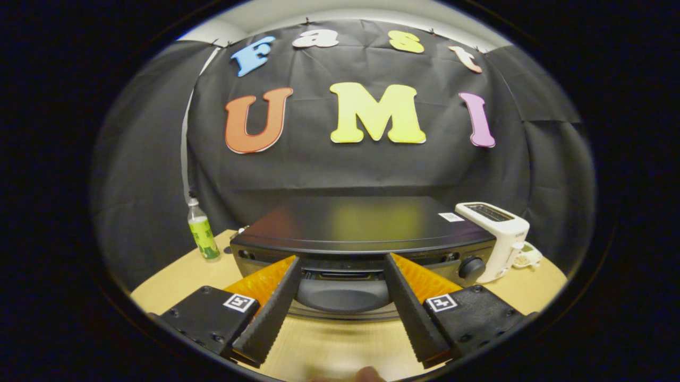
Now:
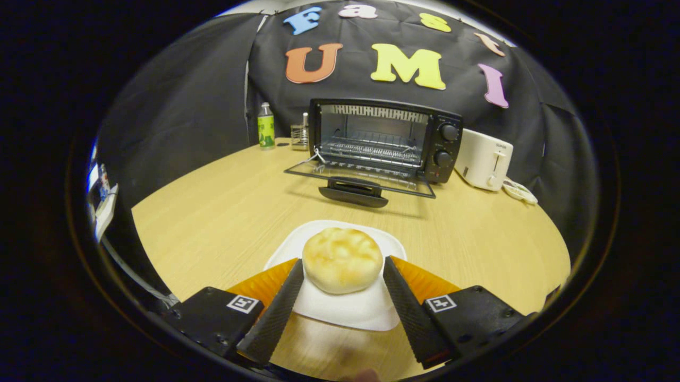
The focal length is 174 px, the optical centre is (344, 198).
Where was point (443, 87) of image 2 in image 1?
[423, 139]
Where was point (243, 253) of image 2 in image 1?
out of view
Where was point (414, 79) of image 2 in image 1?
[387, 134]
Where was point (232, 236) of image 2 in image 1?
out of view
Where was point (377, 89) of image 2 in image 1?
[340, 157]
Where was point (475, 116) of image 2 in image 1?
[462, 172]
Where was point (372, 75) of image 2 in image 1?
[332, 136]
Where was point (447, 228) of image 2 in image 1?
out of view
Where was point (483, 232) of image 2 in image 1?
out of view
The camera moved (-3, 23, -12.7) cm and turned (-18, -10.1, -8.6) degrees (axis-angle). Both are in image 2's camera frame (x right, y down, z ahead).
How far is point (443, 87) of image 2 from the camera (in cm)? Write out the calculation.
Match in image 1: (423, 139)
Lens distortion: too large to triangulate
Estimated depth ≈ 51.7 cm
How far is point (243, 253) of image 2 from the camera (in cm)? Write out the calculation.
Match in image 1: out of view, so can't triangulate
Estimated depth ≈ 18.1 cm
